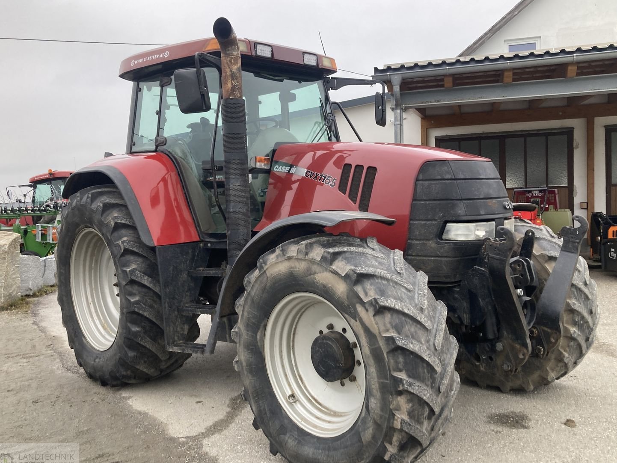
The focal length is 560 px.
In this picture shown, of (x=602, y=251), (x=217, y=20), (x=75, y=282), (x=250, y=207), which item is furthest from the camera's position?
(x=602, y=251)

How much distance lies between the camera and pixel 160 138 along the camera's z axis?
174 inches

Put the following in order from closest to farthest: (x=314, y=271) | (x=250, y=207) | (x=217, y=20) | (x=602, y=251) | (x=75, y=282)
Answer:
(x=314, y=271), (x=217, y=20), (x=250, y=207), (x=75, y=282), (x=602, y=251)

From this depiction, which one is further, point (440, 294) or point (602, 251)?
point (602, 251)

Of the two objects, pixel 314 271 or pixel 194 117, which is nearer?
pixel 314 271

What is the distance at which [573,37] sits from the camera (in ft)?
50.2

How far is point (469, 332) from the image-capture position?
344 centimetres

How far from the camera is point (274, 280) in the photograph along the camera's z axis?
115 inches

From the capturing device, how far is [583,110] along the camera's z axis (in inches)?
441

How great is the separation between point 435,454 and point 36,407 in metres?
2.82

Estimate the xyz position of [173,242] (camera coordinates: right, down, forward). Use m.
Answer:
(-0.94, 0.08, 3.88)

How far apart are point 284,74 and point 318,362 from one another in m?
2.36

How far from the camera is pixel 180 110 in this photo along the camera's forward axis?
3740 mm

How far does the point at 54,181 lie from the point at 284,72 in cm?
1288

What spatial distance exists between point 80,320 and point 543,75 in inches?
314

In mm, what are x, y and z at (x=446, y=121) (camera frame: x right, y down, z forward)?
(2950, -2354, 11893)

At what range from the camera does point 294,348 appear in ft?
10.3

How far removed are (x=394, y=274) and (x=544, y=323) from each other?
1242 millimetres

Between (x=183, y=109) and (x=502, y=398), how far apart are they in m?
2.91

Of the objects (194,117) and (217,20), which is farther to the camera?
(194,117)

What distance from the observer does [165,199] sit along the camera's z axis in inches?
156

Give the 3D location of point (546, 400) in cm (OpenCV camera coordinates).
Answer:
(165, 117, 382)

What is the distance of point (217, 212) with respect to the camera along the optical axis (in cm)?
410
